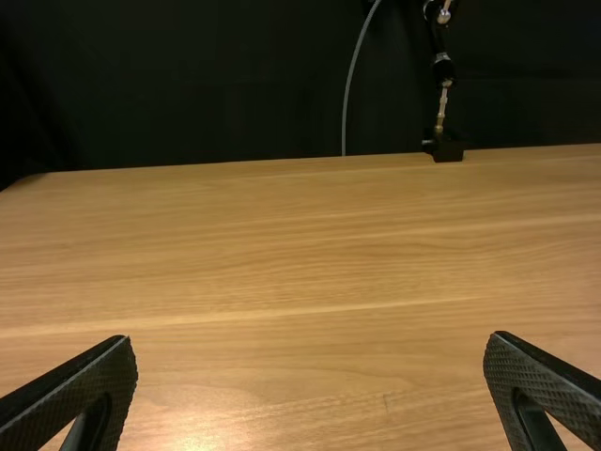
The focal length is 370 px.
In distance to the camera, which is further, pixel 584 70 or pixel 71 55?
pixel 584 70

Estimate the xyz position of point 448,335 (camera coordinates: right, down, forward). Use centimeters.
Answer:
(11.1, 8.7, 28.2)

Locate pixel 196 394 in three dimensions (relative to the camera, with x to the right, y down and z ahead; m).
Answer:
(-0.072, 0.115, 0.246)

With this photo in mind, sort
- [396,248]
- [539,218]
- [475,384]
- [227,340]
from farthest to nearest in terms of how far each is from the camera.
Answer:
[539,218], [396,248], [227,340], [475,384]

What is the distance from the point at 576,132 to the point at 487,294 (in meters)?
0.608

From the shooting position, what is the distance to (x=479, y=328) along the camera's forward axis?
11.31 inches

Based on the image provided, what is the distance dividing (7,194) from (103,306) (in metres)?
0.341

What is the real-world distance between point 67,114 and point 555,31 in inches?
33.89

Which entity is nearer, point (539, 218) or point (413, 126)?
point (539, 218)

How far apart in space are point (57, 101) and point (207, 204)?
37.4cm

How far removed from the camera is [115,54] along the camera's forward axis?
0.591 m

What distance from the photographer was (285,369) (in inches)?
10.26

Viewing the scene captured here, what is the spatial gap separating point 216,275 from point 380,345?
166 millimetres

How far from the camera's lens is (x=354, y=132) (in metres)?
0.689

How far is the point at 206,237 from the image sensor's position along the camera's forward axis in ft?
1.348

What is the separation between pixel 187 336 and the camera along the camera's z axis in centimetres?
28.9

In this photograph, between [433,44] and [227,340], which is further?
[433,44]

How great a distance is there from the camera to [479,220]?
0.427m

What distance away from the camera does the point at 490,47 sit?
2.102 feet

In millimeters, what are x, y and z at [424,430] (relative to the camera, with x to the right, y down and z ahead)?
(73, 125, 220)

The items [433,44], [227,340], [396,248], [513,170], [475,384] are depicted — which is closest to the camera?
[475,384]

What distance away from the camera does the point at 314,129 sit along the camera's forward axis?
68.4 centimetres

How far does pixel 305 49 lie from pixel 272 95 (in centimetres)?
9.4
